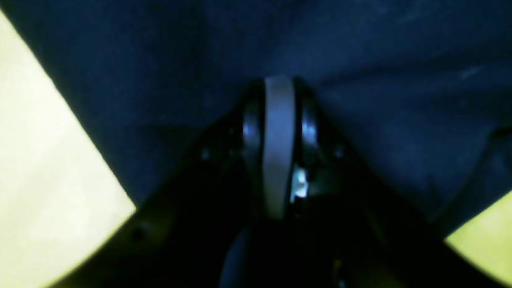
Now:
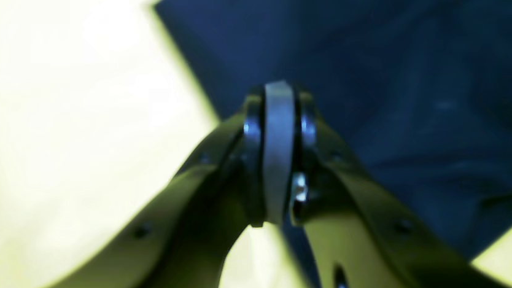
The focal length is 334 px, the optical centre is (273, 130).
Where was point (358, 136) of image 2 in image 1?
[332, 32]
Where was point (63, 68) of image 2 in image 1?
out of view
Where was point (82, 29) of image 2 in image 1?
out of view
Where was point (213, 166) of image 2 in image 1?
on the gripper
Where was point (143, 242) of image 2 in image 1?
on the gripper
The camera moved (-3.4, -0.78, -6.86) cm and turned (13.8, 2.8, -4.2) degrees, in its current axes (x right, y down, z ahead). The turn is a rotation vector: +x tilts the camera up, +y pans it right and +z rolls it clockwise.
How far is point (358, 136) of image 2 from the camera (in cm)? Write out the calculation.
In image 1: (332, 32)
Lens distortion: small
Corrected for the turn = (332, 32) rotated by (-13.8, -2.8, 4.2) degrees = (317, 119)
Parallax in x = 317 - 358 = -41 px
Pixels from centre = 317 - 273 = 44 px
Depth = (focal length × move right - pixels from centre × move ahead) / parallax = (334 × (-3.4) - 44 × (-6.86)) / (-41) = (-1135.6 - (-301.84)) / (-41) = -833.76 / (-41) = 20.3 cm
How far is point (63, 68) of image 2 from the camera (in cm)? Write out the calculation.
In image 1: out of view, so can't triangulate
Estimated depth ≈ 17.7 cm
